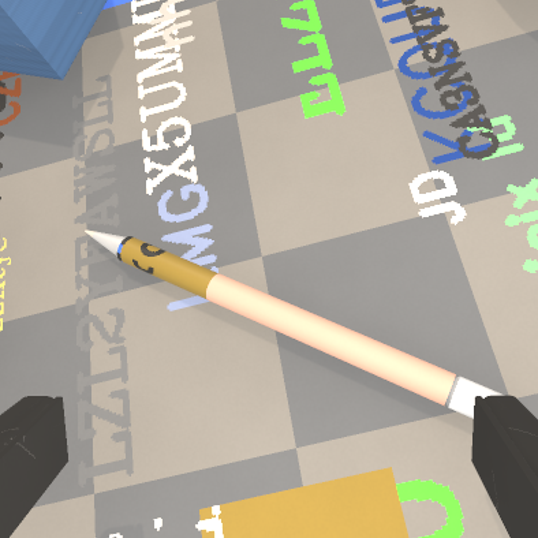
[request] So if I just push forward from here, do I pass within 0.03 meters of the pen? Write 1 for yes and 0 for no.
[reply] 1
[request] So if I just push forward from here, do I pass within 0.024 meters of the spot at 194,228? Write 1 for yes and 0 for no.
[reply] 0
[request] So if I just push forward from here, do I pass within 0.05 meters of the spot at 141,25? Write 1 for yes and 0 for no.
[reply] 0
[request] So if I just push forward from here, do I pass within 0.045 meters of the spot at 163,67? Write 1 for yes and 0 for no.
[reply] 0
